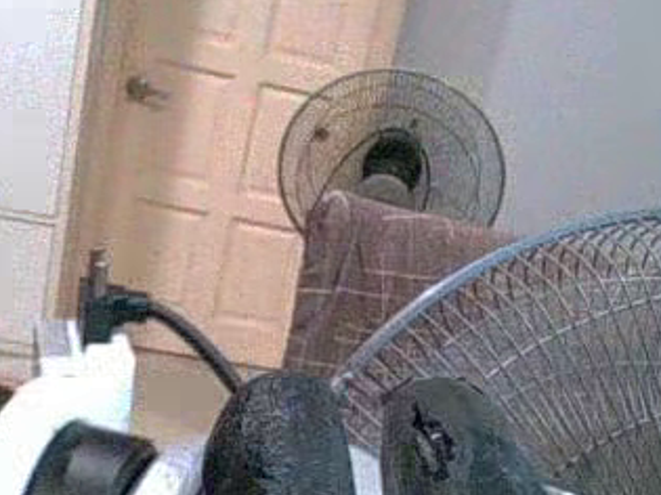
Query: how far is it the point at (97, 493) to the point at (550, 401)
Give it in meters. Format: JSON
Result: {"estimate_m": 0.228}
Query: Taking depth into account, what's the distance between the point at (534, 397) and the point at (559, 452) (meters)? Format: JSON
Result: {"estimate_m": 0.025}
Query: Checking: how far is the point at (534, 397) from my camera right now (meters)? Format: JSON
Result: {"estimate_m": 0.354}
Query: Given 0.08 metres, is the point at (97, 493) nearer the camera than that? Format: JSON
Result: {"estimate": false}
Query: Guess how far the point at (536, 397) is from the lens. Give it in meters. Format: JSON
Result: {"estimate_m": 0.354}
